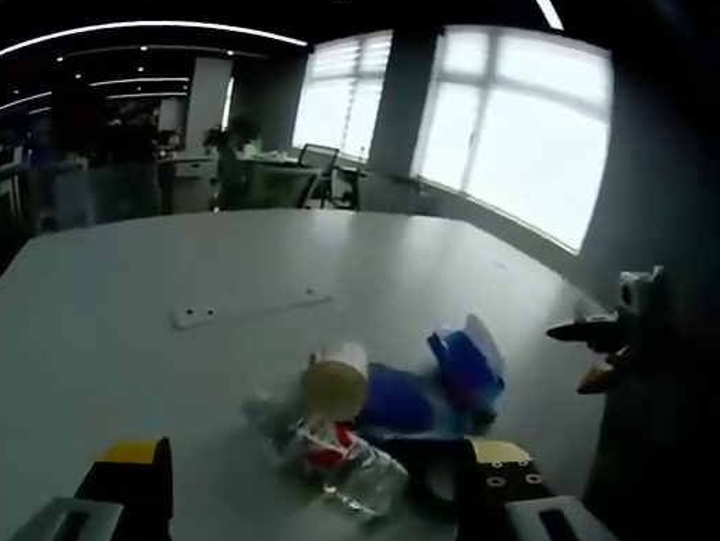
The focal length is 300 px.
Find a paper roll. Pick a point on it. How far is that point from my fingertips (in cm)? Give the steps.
Where the fingertips would meet: pixel (323, 414), depth ≈ 12.4 cm
Paper roll: pixel (336, 377), depth ≈ 28.6 cm
Ahead = object depth − fingertip depth = 28.6 − 12.4 = 16.2 cm
Right of the fingertips ≈ 1.0 cm
Down from the fingertips ≈ 2.5 cm
Distance = √(ahead² + right² + down²) = √(16.2² + 1.0² + 2.5²) = 16.4 cm
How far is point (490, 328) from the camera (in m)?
0.533
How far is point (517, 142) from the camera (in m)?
1.622
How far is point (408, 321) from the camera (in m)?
0.514
